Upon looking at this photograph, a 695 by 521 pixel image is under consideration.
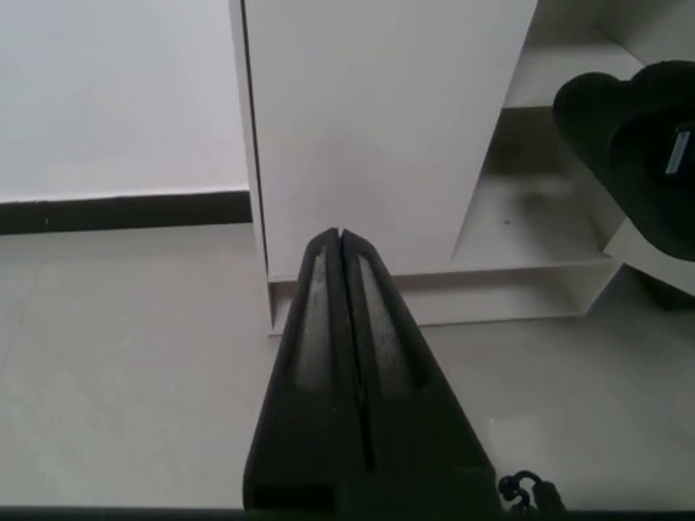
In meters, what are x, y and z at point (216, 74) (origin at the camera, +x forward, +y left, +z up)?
(0.586, 0.167, 0.236)

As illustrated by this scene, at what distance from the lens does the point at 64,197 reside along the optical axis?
66.7 centimetres

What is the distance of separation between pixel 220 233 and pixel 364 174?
34.9cm

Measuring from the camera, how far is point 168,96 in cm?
59.5

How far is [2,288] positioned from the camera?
2.082 ft

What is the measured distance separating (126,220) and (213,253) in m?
0.15

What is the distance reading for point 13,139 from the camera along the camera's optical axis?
1.959 ft

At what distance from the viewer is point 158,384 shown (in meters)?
0.57

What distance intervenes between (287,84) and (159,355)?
398mm

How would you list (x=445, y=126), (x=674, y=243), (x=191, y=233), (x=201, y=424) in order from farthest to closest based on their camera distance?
1. (x=191, y=233)
2. (x=201, y=424)
3. (x=445, y=126)
4. (x=674, y=243)

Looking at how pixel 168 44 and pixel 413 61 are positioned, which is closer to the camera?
pixel 413 61

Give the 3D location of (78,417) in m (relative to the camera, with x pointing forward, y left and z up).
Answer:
(0.535, 0.324, -0.190)

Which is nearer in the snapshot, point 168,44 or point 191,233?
point 168,44

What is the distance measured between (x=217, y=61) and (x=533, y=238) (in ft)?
1.47

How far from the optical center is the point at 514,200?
644mm

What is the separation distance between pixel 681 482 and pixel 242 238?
63.5cm

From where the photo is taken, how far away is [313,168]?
1.425 feet

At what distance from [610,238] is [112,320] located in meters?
0.64

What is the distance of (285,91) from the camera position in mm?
376

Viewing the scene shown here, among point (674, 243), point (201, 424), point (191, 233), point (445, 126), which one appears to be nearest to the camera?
point (674, 243)

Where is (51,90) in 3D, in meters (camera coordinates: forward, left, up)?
(0.564, 0.376, 0.217)

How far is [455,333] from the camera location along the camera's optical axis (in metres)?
0.67
